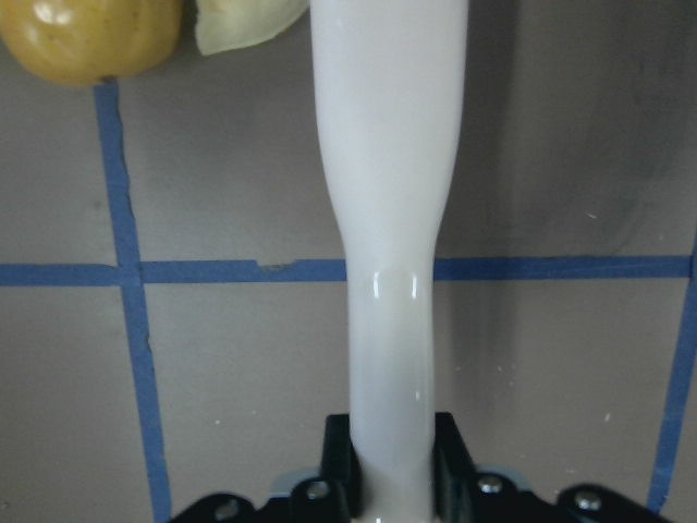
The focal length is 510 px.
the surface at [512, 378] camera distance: 9.0 inches.
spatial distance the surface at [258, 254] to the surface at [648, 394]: 7.4 inches.
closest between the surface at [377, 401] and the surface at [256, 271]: The surface at [377, 401].
